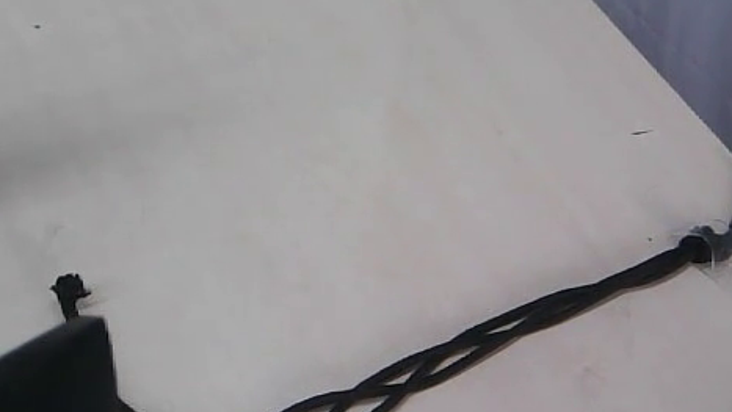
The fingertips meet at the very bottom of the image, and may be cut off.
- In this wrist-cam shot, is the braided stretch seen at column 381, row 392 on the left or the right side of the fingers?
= left
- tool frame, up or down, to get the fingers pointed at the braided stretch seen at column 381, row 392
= down
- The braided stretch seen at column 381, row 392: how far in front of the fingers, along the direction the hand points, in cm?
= 30.1
